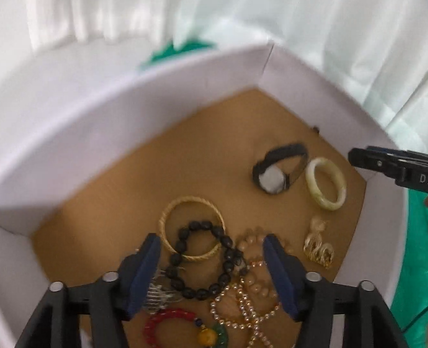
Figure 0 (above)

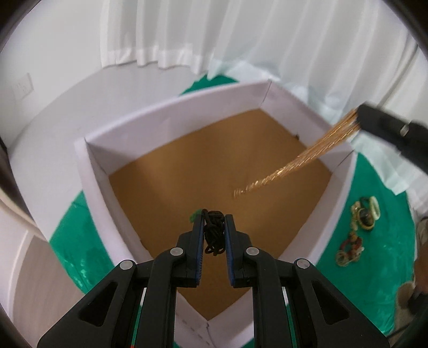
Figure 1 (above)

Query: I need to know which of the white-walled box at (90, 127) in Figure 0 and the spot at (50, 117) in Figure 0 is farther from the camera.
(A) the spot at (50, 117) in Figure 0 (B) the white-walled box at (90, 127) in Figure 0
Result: A
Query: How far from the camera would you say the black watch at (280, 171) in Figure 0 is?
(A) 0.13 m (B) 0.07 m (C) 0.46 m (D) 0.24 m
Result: D
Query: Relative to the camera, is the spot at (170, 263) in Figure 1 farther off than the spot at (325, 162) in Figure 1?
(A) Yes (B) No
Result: B
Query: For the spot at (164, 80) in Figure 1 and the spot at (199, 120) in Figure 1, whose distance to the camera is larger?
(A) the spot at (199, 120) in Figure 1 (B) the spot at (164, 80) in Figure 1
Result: B
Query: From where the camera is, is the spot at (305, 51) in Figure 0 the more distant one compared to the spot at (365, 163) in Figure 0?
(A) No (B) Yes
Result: B
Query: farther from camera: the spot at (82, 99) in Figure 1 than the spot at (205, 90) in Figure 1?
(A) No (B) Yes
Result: B
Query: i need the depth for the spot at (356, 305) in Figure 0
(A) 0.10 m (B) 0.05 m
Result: B
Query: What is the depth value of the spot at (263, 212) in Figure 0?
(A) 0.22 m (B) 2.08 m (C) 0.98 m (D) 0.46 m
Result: A
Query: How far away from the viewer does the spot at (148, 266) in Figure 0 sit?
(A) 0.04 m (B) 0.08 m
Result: B
